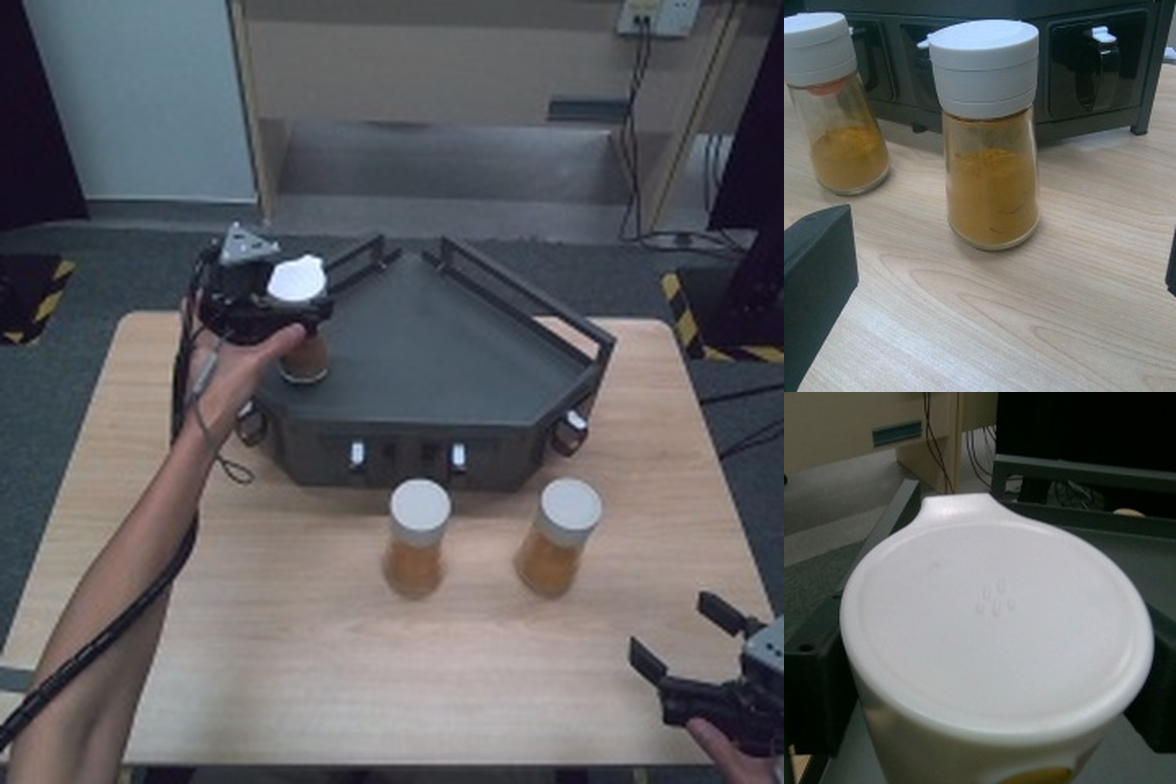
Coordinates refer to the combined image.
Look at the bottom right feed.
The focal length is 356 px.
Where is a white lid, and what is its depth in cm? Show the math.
Pixel: (995, 613)
Edge pixels: (862, 561), (1134, 696)
Size in the image = sqrt((1134 - 862)**2 + (696 - 561)**2) = 304 px
True size ~ 6.5 cm
Distance = focal length * true size / size in the image = 356 * 6.5 / 304 = 7.6 cm
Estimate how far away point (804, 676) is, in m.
0.074
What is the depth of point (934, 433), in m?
1.562
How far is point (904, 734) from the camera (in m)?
0.067
